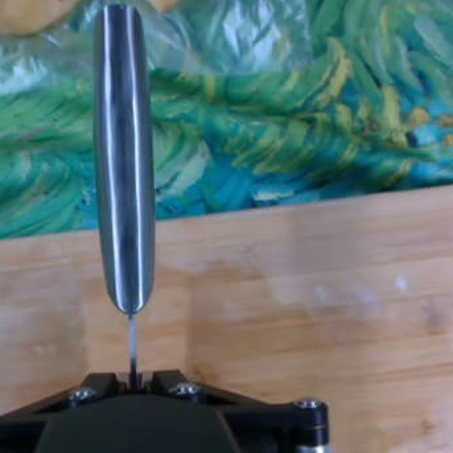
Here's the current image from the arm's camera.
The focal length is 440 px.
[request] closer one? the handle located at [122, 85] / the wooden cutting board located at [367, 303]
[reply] Should be the handle.
